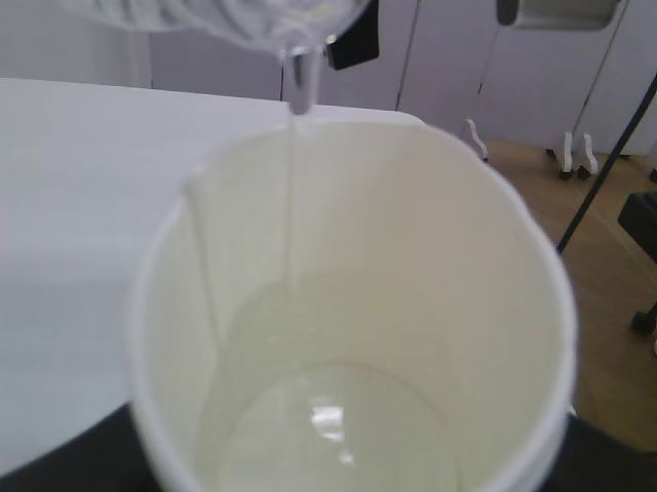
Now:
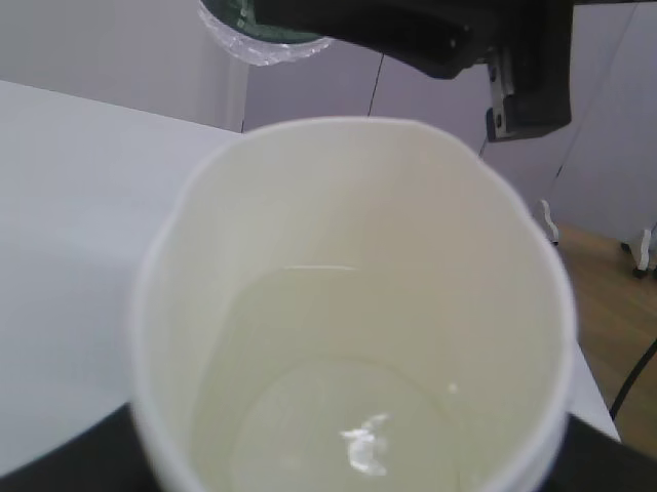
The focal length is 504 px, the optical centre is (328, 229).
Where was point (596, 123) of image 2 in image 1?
[509, 34]
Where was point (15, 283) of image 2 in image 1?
out of view
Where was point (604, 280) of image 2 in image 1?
[533, 187]
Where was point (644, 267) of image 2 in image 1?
[568, 168]
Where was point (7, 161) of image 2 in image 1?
out of view
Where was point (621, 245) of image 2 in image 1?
[546, 151]
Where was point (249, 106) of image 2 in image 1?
[156, 62]
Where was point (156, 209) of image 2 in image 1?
[43, 180]
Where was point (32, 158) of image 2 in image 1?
out of view
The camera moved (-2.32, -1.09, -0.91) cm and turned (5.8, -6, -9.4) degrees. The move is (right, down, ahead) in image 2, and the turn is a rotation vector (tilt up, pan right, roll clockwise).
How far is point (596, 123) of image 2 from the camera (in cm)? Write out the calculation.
Match in image 1: (509, 34)
Lens distortion: small
Corrected for the turn = (509, 34) rotated by (-5.8, 6, 9.4) degrees = (591, 119)
Shift in x = 591 - 596 = -5 px, too small to triangulate
Depth ≈ 172.3 cm
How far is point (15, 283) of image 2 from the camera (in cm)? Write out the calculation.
Match in image 1: out of view, so can't triangulate
Depth ≈ 28.3 cm
